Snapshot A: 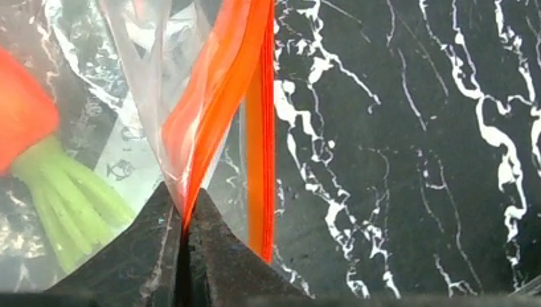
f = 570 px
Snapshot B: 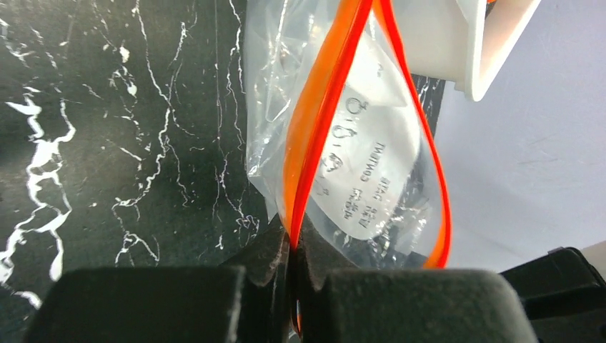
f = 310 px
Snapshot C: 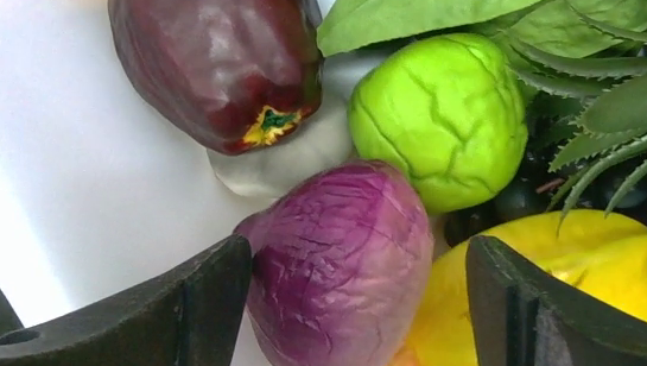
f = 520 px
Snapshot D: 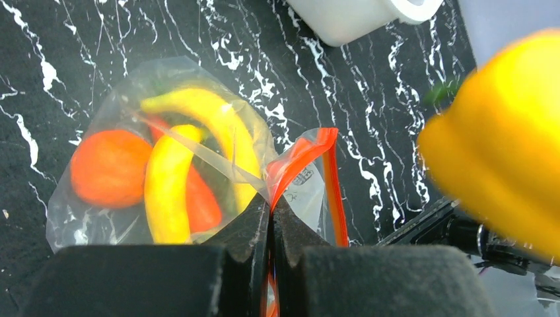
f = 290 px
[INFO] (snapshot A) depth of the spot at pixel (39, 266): 264 mm
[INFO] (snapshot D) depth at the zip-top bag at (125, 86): 301 mm
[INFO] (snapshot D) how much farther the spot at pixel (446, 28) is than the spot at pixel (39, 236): 295 mm
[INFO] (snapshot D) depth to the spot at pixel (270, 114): 374 mm
